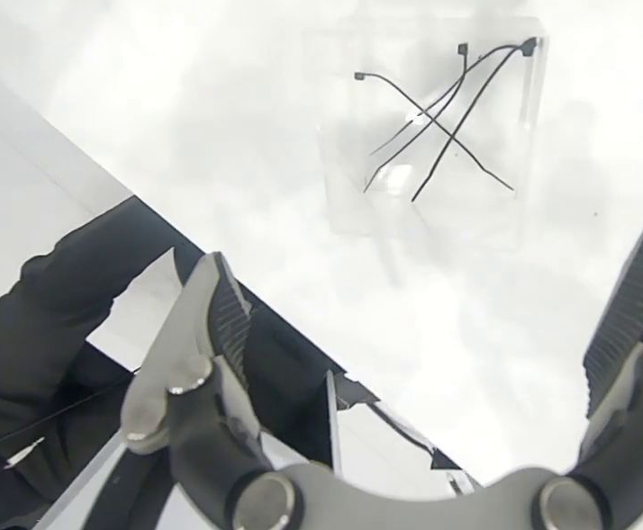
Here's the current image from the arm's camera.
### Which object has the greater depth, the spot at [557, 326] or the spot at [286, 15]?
The spot at [557, 326].

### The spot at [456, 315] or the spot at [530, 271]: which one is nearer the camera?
The spot at [530, 271].

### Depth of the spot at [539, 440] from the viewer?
11.5 inches.

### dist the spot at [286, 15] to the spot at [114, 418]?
37.9 inches.

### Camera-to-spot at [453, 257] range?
9.0 inches.

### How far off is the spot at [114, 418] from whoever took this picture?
38.2 inches.

